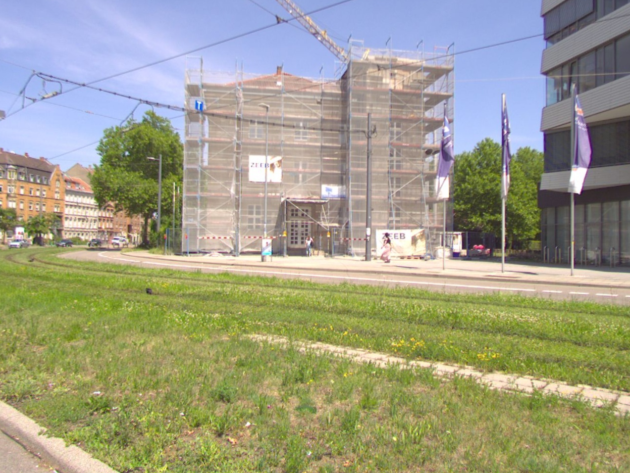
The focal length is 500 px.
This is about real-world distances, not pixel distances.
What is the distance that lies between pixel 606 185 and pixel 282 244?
73.1ft

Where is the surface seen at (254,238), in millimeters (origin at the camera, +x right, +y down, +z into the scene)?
(-4708, 111, 39032)

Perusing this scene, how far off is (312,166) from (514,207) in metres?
31.2

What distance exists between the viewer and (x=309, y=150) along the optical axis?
3985 cm

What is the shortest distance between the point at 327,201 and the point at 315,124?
7398 mm

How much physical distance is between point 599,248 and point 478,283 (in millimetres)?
18302

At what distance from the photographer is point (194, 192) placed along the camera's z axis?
39855mm

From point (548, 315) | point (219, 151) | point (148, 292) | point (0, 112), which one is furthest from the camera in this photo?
point (219, 151)

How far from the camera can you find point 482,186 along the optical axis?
61873 mm

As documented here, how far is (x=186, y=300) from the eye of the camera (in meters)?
11.4

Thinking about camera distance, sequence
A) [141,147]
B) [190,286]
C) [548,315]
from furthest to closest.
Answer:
[141,147]
[190,286]
[548,315]

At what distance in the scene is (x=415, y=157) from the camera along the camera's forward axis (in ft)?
131

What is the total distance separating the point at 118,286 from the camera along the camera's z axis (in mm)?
14318

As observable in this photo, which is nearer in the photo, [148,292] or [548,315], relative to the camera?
[548,315]

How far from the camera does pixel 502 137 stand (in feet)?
66.0

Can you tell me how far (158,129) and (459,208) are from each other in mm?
40109

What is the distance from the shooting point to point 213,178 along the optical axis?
127 feet

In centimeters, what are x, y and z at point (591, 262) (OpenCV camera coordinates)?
(1644, 148, 3014)

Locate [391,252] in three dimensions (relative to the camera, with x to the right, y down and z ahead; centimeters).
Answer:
(423, 83, 2781)

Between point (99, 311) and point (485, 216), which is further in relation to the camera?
point (485, 216)

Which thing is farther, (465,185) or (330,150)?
(465,185)

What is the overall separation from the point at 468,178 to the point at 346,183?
96.0 ft

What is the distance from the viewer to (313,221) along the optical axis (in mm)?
39989
